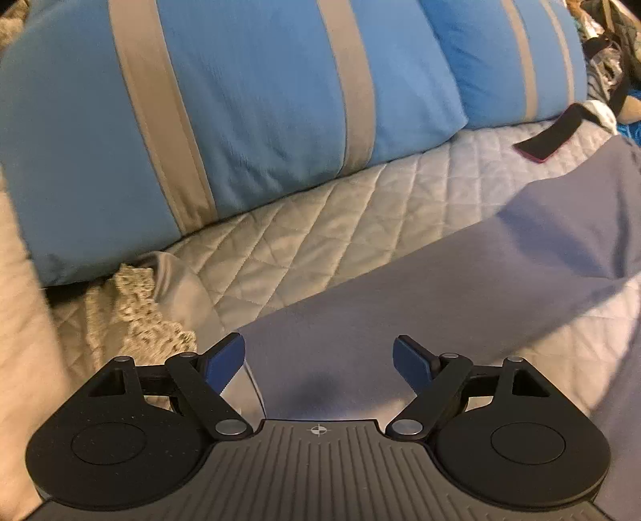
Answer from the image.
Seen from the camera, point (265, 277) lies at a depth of 0.263 metres.
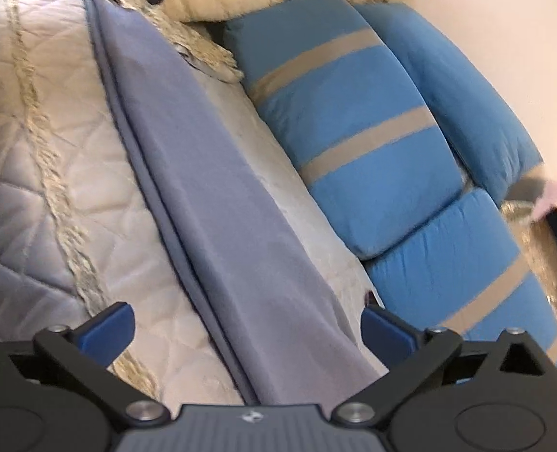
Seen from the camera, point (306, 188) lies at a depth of 0.675 metres.
